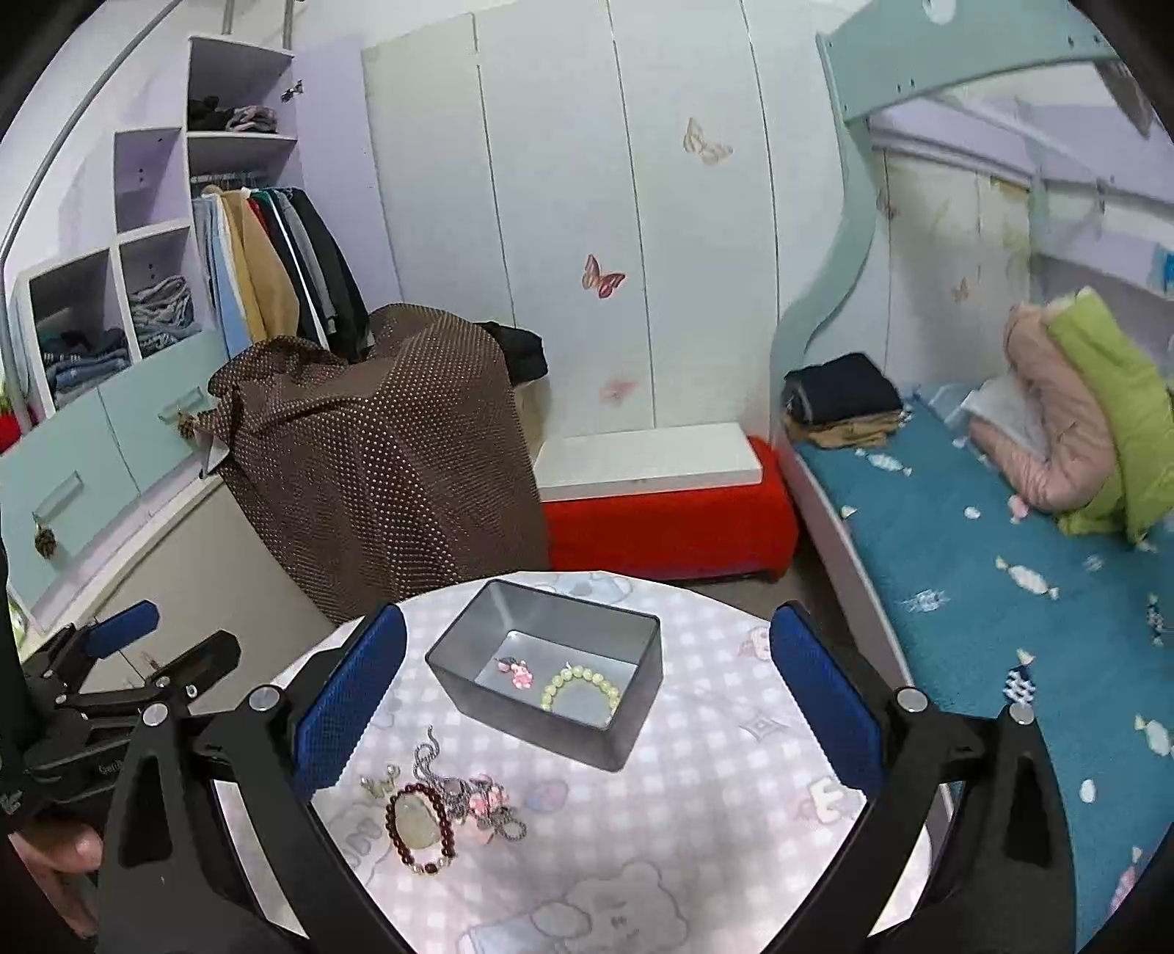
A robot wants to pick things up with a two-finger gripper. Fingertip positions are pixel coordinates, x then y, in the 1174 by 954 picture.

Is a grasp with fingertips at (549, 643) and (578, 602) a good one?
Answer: Yes

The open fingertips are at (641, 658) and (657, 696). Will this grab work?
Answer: No

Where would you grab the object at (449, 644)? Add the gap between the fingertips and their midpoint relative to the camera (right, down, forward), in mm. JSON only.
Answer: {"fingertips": [[626, 680], [662, 696]], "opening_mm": 28, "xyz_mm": [38, 139, 277]}

